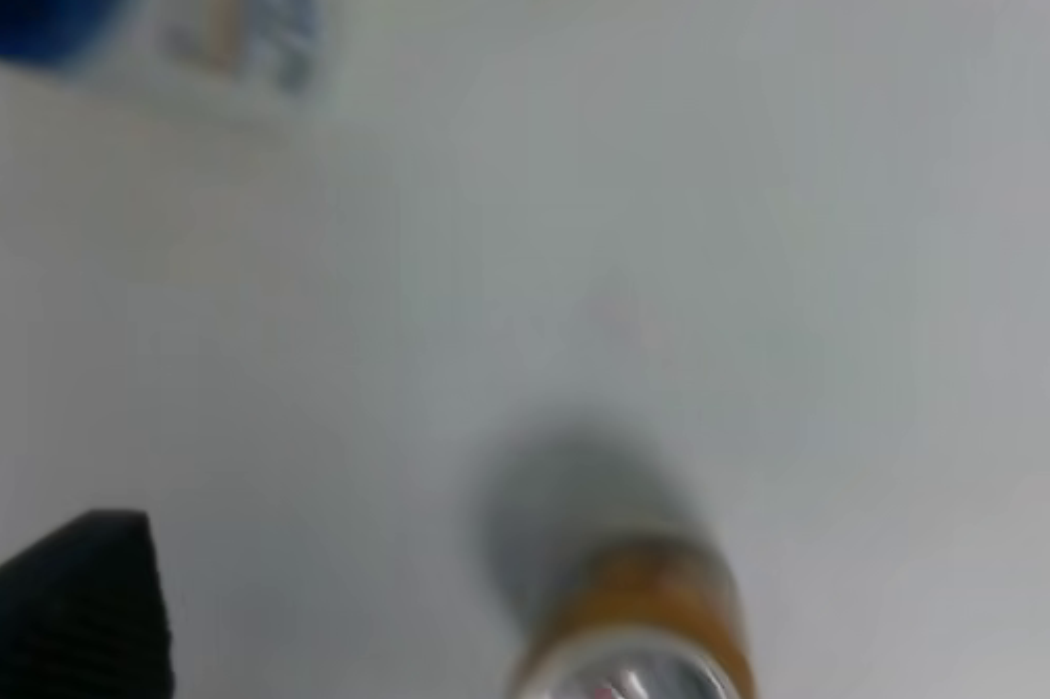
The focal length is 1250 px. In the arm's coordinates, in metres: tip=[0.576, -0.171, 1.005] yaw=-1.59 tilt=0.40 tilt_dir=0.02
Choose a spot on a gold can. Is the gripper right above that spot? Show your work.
Gold can: pixel (631, 685)
Where the gripper would land: (683, 404)
Error right in the picture ≈ -0.014 m
Error up in the picture ≈ -0.060 m
Picture right, in the arm's axes = (cos(yaw), sin(yaw)) = (cos(-1.59), sin(-1.59)) = (-0.019, -1.000)
Picture up, in the arm's axes = (-sin(yaw), cos(yaw)) = (1.000, -0.019)
Move = error right × picture right + error up × picture up = -0.014 × (-0.019, -1.000) + (-0.060) × (1.000, -0.019) = (-0.060, 0.015) m
New position = tip + move = (0.576, -0.171) + (-0.060, 0.015) = (0.516, -0.156) m
Length of the move = √((-0.060)² + 0.015²) = 0.062 m
Lined up (within 0.02 m)? 0.062 ≥ 0.02, so no
